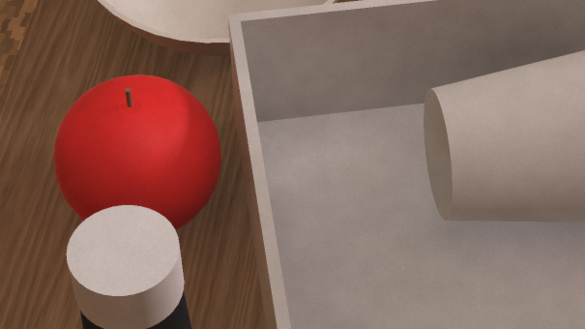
Q: Can you tell how far the cup at pixel [559, 140] is from the camera?
A: Approximately 59.7 cm
Q: Relative to point [485, 263], how far back does point [145, 18] sit?
A: Approximately 9.8 cm
Q: depth from camera for point [351, 89]
A: Approximately 69.3 cm
Q: Tell me how far into the scene point [120, 105] sits, measured from the camera.
A: Approximately 61.8 cm
Q: How far is point [533, 13] from me, looking through this camera?
A: Approximately 66.9 cm
Q: Say the depth of point [337, 141].
A: Approximately 69.3 cm
Q: Depth of point [184, 62] from the viewer?
A: Approximately 73.4 cm
